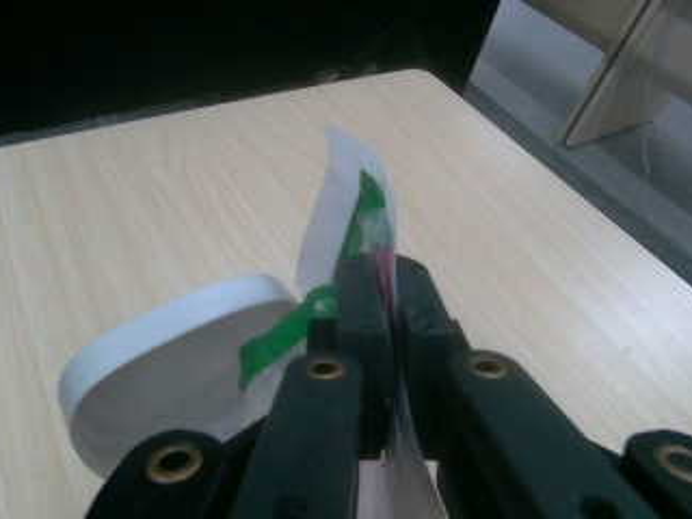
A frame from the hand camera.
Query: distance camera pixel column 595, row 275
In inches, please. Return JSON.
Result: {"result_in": 16.1}
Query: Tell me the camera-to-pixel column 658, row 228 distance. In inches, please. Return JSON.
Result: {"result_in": 57.6}
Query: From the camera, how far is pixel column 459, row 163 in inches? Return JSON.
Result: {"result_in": 18.9}
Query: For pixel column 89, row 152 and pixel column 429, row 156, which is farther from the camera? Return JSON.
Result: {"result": "pixel column 429, row 156"}
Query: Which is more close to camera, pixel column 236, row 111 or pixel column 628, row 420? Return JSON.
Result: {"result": "pixel column 628, row 420"}
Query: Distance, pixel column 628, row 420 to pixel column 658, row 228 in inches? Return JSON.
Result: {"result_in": 54.6}
